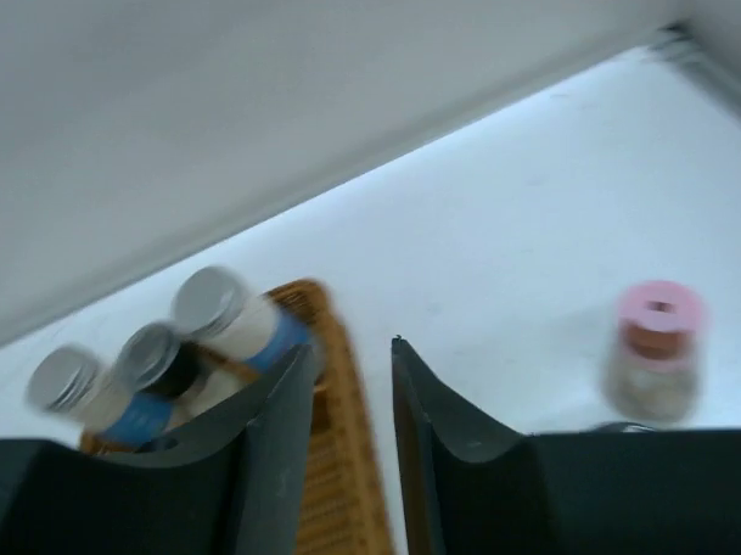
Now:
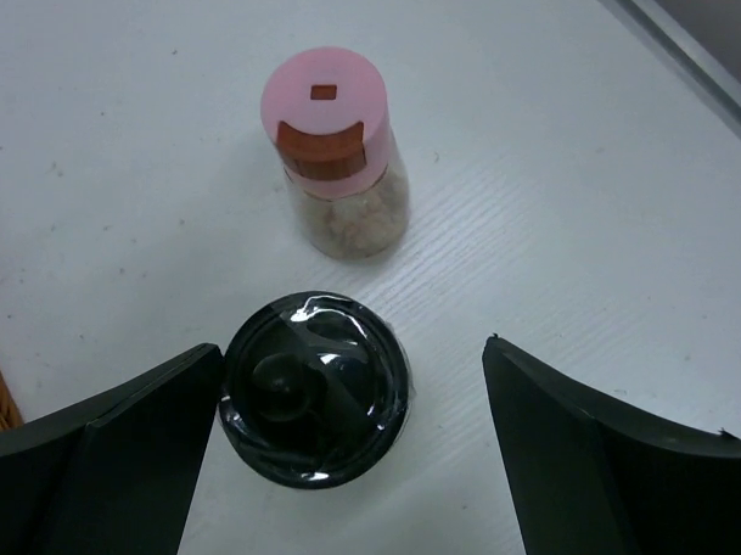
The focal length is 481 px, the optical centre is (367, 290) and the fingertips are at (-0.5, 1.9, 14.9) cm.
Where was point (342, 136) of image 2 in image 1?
[664, 335]
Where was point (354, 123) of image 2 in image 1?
[673, 330]
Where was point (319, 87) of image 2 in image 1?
[655, 304]
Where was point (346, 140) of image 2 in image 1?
[666, 338]
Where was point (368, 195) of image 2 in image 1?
[666, 376]
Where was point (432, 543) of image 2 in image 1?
out of view
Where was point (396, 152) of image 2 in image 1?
[694, 355]
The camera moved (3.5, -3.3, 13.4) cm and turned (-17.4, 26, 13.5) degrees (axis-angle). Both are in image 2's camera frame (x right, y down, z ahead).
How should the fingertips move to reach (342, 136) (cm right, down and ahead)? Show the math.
Match in image 1: (664, 335)
Lens distortion: too large to triangulate
Depth by eye ≈ 16.8 cm
Right of the camera = (x - centre x) · depth / focal length = (342 - 367) · 16.8 / 481 = -0.9 cm
Down from the camera = (y - centre y) · depth / focal length = (136 - 290) · 16.8 / 481 = -5.4 cm
Offset = (right, down, depth) - fingertips = (-0.9, -5.4, 16.8) - (-0.5, 1.9, 14.9) = (-0.4, -7.3, 1.9) cm
Is that point where the fingertips would close? no
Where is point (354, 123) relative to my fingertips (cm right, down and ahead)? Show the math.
Match in image 1: (673, 330)
Lens distortion: too large to triangulate
Depth by eye ≈ 16.8 cm
Right of the camera = (x - centre x) · depth / focal length = (354 - 367) · 16.8 / 481 = -0.5 cm
Down from the camera = (y - centre y) · depth / focal length = (123 - 290) · 16.8 / 481 = -5.8 cm
Offset = (right, down, depth) - fingertips = (-0.5, -5.8, 16.8) - (-0.5, 1.9, 14.9) = (0.0, -7.7, 1.9) cm
Is that point where the fingertips would close? no
